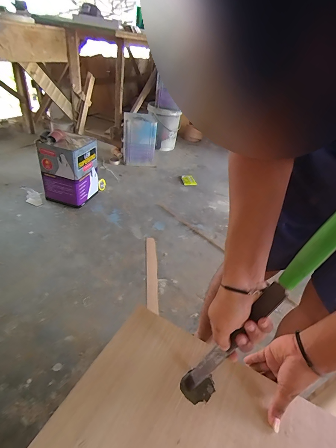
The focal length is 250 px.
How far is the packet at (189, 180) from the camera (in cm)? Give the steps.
Edge pixels: (181, 180), (195, 180)
Real span ≈ 10.9 cm
Span in the image = 195 - 181 = 14 px
Depth = focal length × real span / span in the image = 250 × 10.9 / 14 = 194.6 cm
